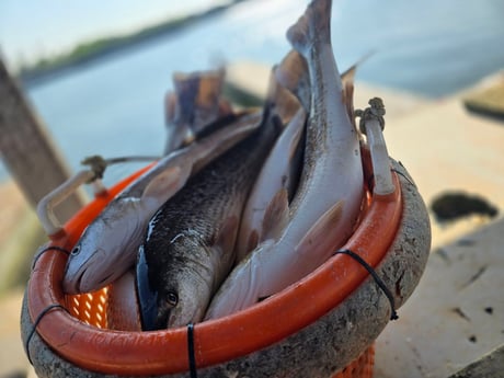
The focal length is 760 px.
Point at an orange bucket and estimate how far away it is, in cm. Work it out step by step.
Location: (245, 335)
Edge pixels: (25, 342), (416, 279)
Apparent span = √((416 − 25)² + (342 − 279)²) = 396 px
True span ≈ 37.7 cm
Depth = focal length × true span / apparent span = 760 × 37.7 / 396 = 72.4 cm
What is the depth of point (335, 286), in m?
0.721
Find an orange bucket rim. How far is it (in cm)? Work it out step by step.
Location: (205, 332)
Edge pixels: (41, 335), (382, 256)
Apparent span = √((382 − 41)² + (335 − 256)²) = 350 px
True span ≈ 33.2 cm
Depth = focal length × true span / apparent span = 760 × 33.2 / 350 = 72.1 cm
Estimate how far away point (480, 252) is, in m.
1.121
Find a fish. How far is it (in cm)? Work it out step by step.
Location: (197, 235)
Edge pixels: (145, 329), (267, 107)
Apparent span = √((267 − 145)² + (329 − 107)²) = 253 px
True span ≈ 31.0 cm
Depth = focal length × true span / apparent span = 760 × 31.0 / 253 = 93.1 cm
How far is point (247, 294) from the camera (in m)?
0.802
